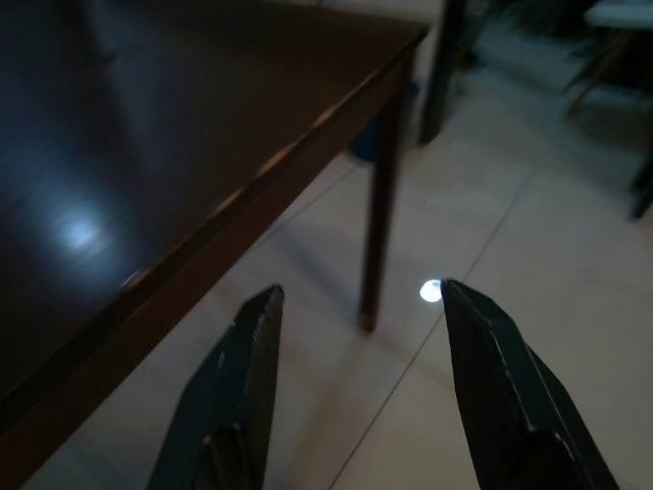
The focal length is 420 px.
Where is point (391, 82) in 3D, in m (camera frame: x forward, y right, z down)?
(0.443, 0.064, -0.172)

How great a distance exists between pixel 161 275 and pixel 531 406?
195 millimetres

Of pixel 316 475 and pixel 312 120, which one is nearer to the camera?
pixel 312 120

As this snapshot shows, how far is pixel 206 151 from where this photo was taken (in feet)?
0.964

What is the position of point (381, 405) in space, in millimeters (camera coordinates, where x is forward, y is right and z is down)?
(826, 99, 317)

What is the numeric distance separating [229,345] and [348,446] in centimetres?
77.8

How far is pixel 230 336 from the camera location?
86 mm

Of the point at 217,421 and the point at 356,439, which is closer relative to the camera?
the point at 217,421

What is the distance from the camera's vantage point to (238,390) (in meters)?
0.072

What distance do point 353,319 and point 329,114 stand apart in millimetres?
688

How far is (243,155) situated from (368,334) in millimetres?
716

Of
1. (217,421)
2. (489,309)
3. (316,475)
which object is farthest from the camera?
(316,475)

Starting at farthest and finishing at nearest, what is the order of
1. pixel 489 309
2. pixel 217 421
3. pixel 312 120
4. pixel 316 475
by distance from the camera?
pixel 316 475
pixel 312 120
pixel 489 309
pixel 217 421

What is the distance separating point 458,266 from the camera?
43.65 inches

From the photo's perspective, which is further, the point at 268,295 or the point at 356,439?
the point at 356,439

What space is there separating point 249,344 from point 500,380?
4.7 centimetres

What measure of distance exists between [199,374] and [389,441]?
0.793 m

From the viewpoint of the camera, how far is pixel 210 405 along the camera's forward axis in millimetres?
69

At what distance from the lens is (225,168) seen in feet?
0.922

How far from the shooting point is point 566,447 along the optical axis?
63mm

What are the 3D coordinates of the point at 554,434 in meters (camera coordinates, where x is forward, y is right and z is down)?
(0.065, 0.035, 0.029)

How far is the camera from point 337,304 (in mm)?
995

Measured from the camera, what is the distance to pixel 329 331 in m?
0.940
